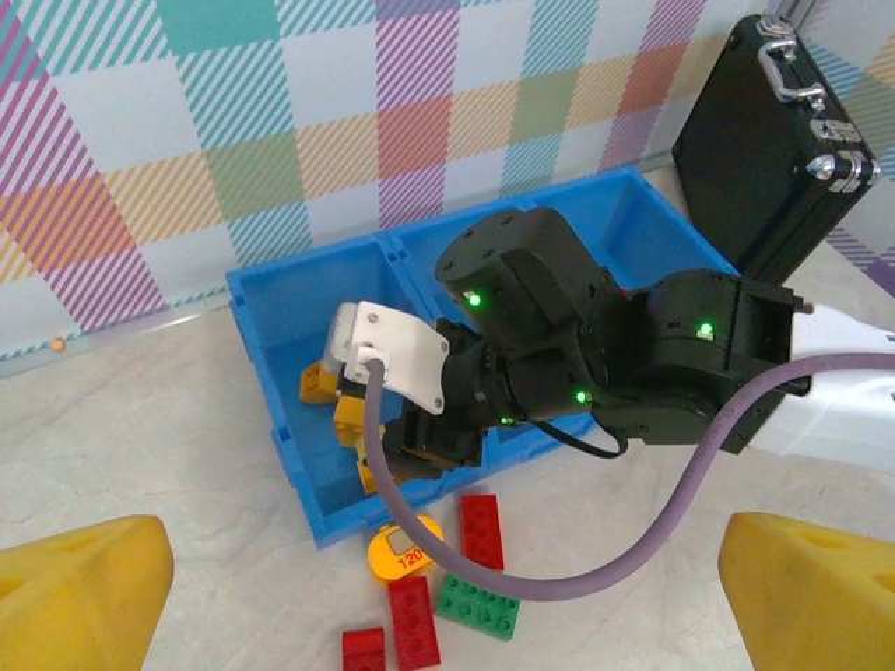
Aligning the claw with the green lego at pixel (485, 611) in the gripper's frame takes 0.036 metres to the right and 0.309 metres down.
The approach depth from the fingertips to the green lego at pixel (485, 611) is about 0.223 metres.
